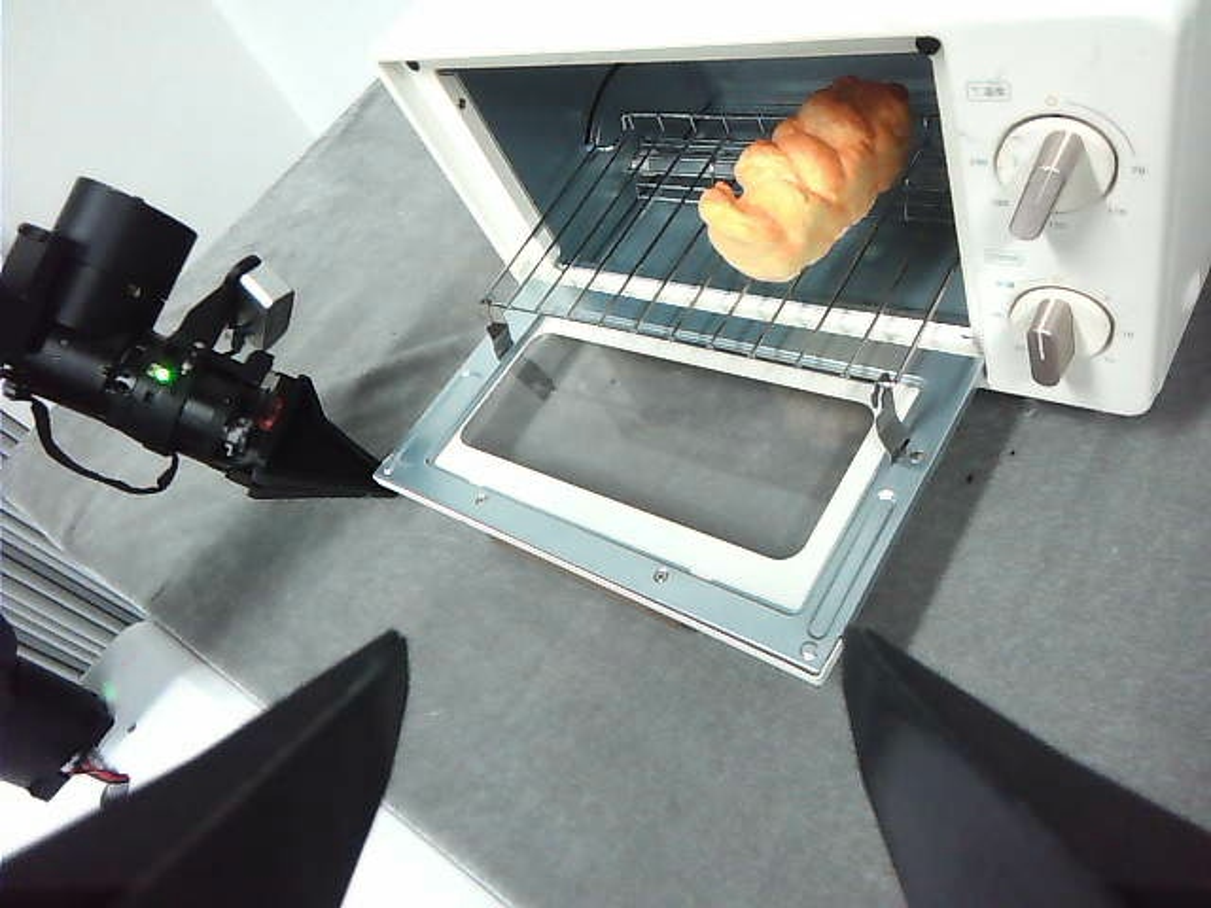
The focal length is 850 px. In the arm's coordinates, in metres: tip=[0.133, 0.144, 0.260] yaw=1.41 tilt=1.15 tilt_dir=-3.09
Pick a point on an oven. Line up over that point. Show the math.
Oven: pixel (1060, 59)
Spot straight below the gripper: below the image
Offset right in the image ≈ 0.114 m
Offset up in the image ≈ 0.187 m
Image right, in the arm's axes = (cos(yaw), sin(yaw)) = (cos(1.41), sin(1.41)) = (0.160, 0.987)
Image up, in the arm's axes = (-sin(yaw), cos(yaw)) = (-0.987, 0.160)
Move = offset right * image right + offset up * image up = 0.114 * (0.160, 0.987) + 0.187 * (-0.987, 0.160) = (-0.166, 0.142) m
Goal = tip + move = (0.133, 0.144) + (-0.166, 0.142) = (-0.033, 0.286) m
Length of the move = sqrt((-0.166)^2 + 0.142^2) = 0.218 m
Lined up before moving (within 0.02 m)? 0.218 >= 0.02, so no
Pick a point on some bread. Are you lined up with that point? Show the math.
Bread: pixel (807, 176)
Spot straight below the gripper: below the image
Offset right in the image ≈ 0.035 m
Offset up in the image ≈ 0.280 m
Image right, in the arm's axes = (cos(yaw), sin(yaw)) = (cos(1.41), sin(1.41)) = (0.160, 0.987)
Image up, in the arm's axes = (-sin(yaw), cos(yaw)) = (-0.987, 0.160)
Move = offset right * image right + offset up * image up = 0.035 * (0.160, 0.987) + 0.280 * (-0.987, 0.160) = (-0.271, 0.079) m
Goal = tip + move = (0.133, 0.144) + (-0.271, 0.079) = (-0.138, 0.223) m
Length of the move = sqrt((-0.271)^2 + 0.079^2) = 0.282 m
Lined up (within 0.02 m)? 0.282 >= 0.02, so no
